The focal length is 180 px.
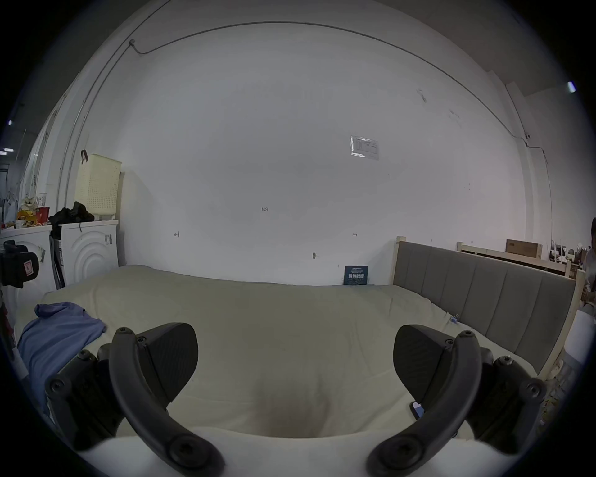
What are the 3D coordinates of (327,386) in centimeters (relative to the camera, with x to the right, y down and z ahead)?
(7.0, 35.3, 32.1)

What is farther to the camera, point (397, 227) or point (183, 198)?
point (397, 227)

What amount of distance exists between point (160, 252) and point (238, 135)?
102.2cm

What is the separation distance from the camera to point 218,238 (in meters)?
1.087

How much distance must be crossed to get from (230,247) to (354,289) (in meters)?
0.826

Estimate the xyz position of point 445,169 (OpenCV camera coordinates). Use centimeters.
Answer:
(135.4, -63.9, 116.4)

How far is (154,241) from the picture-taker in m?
1.052

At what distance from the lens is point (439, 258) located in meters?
0.696

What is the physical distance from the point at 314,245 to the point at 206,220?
2.425ft

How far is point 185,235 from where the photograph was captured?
106.9 cm

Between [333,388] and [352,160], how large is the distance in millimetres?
1239

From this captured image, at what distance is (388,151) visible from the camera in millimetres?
1123

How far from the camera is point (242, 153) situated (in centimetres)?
105.3

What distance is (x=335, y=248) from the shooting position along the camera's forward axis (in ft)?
3.776

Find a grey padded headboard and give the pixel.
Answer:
(483,290)

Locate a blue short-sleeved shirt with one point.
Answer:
[58,332]

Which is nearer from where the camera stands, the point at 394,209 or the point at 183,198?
the point at 183,198

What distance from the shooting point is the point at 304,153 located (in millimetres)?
1085
